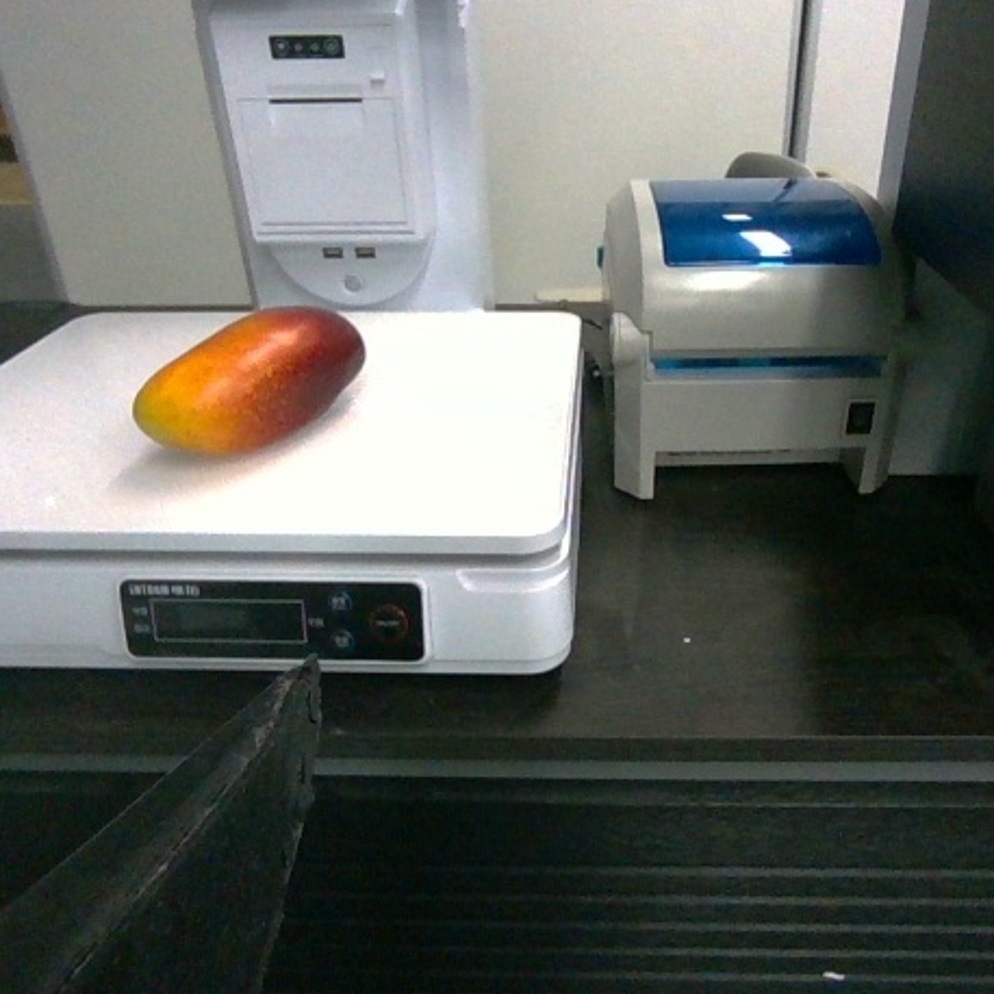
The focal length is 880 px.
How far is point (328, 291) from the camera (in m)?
0.669
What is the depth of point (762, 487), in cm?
58.0
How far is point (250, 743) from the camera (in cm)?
8.5
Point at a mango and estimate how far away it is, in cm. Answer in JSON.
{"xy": [270, 374], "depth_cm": 40.8}
